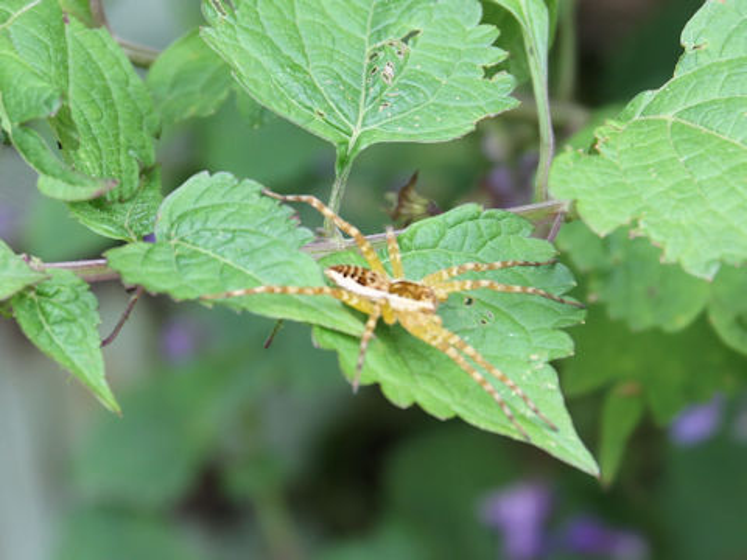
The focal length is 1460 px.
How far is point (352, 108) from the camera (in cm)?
17.7
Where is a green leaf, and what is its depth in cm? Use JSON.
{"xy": [483, 327], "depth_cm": 16.7}
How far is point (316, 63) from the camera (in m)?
0.176
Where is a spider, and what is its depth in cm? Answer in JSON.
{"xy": [410, 302], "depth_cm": 16.7}
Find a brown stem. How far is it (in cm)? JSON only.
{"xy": [312, 248], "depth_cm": 17.1}
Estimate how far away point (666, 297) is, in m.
0.212
